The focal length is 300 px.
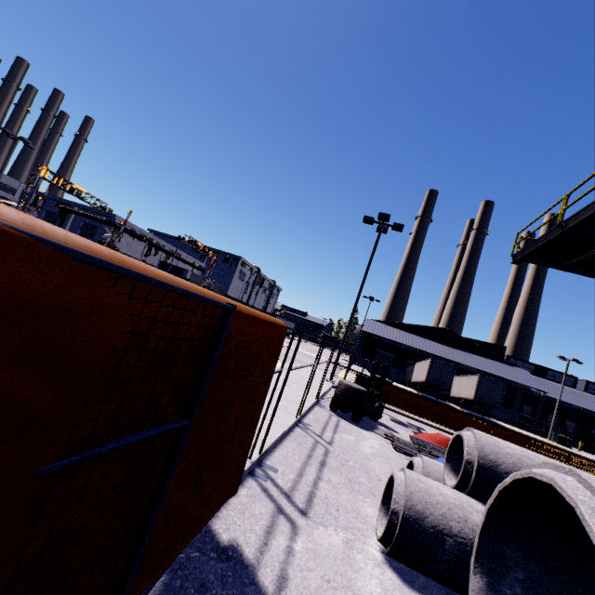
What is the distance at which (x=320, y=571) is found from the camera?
310 centimetres

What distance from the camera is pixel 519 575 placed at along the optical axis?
294 centimetres

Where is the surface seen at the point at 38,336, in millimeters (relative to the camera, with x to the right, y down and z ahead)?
(-671, 100, 771)

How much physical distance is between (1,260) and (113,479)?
107 cm

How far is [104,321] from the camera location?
3.13 ft

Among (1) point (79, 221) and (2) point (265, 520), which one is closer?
(2) point (265, 520)

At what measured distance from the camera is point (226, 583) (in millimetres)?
2590

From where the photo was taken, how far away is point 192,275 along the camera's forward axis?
6656 centimetres

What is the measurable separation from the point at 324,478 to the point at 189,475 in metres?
3.94

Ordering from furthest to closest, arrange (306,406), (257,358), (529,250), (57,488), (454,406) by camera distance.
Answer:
(454,406) > (529,250) > (306,406) > (257,358) > (57,488)

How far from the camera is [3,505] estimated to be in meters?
0.83

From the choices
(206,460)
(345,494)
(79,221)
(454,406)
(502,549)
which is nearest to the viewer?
(206,460)

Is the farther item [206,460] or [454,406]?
[454,406]

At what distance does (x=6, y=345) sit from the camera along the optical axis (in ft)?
2.32

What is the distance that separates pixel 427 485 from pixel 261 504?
2.18 meters

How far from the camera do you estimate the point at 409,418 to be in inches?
592

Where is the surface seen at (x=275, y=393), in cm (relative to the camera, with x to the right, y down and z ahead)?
(-70, 308, 951)

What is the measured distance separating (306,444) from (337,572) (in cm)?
334

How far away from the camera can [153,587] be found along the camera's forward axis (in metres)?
2.34

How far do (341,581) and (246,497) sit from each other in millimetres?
1421

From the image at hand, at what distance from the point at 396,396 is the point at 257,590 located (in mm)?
15061

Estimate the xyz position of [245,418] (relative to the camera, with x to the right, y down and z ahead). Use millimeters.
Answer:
(-512, 1204, 2953)

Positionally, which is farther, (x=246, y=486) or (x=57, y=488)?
(x=246, y=486)
